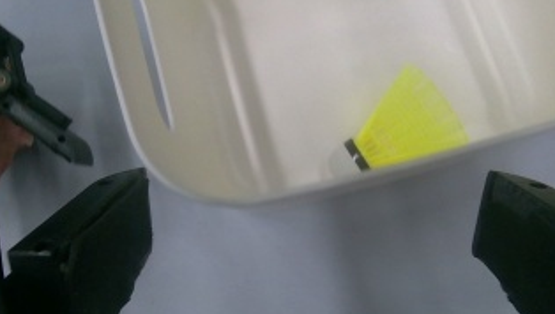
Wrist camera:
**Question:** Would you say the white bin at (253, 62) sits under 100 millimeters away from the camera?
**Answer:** Nope.

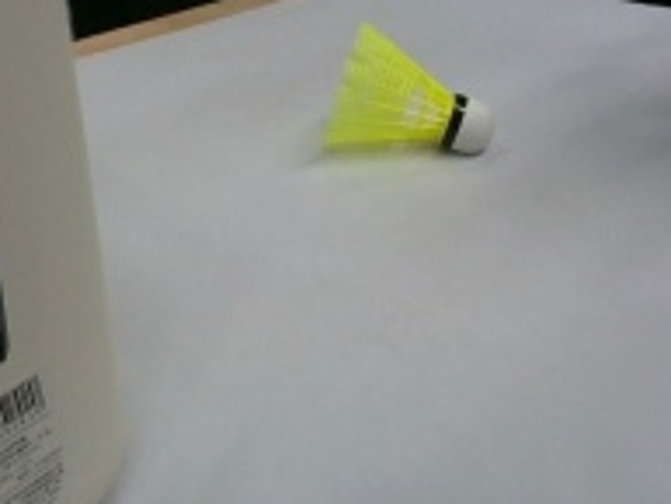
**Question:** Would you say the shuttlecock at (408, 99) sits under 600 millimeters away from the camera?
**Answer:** Yep.

